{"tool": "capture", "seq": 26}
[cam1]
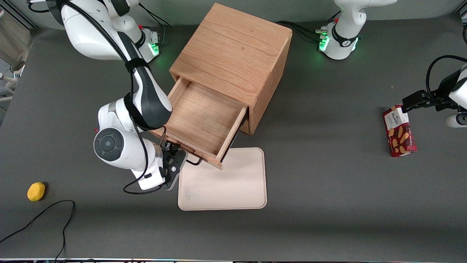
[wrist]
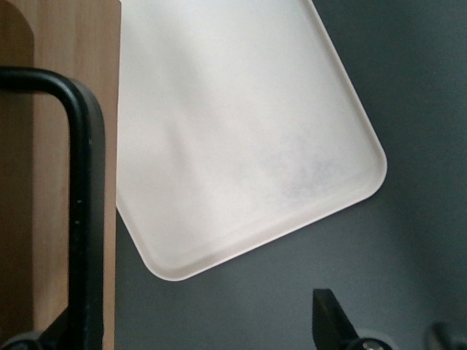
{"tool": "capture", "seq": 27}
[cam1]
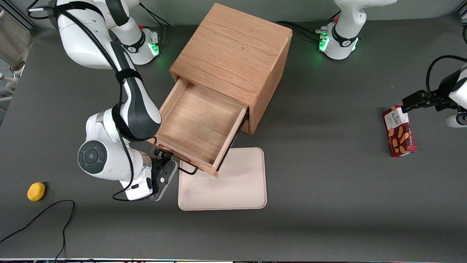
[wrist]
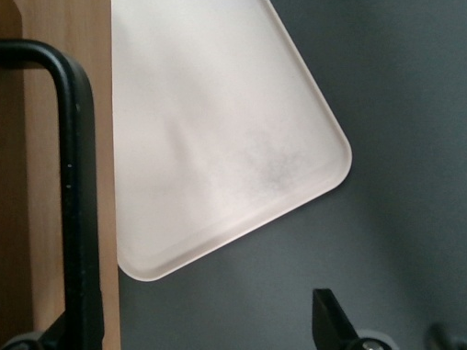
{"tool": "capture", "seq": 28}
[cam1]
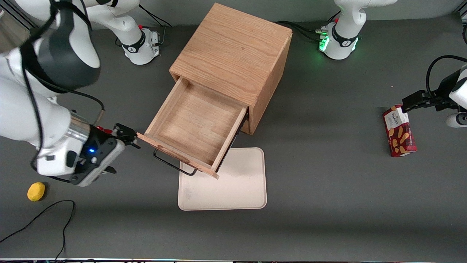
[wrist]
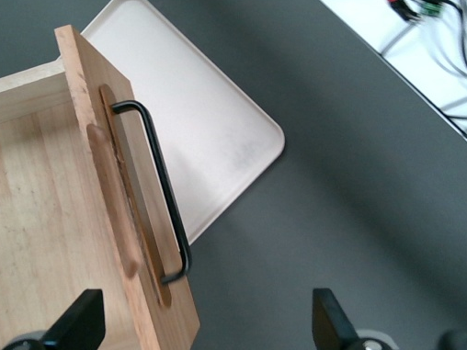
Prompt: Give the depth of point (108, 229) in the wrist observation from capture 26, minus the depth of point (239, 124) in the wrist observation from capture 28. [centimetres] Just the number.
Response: -35.6

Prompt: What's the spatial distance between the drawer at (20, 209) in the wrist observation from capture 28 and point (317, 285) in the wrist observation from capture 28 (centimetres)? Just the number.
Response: 42.2

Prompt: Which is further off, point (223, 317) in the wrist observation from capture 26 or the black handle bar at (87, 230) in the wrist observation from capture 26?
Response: point (223, 317) in the wrist observation from capture 26

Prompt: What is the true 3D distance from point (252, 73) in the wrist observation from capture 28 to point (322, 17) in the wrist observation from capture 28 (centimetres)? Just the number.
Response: 14.0

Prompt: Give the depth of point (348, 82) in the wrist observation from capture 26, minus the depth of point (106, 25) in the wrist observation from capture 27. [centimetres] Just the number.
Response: 13.0

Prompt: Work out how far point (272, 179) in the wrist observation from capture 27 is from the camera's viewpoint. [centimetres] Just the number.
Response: 36.1

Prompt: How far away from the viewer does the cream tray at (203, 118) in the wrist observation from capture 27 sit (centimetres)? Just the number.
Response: 36.4

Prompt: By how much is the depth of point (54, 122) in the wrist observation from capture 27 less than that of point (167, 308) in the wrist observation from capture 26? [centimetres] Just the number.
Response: 23.6

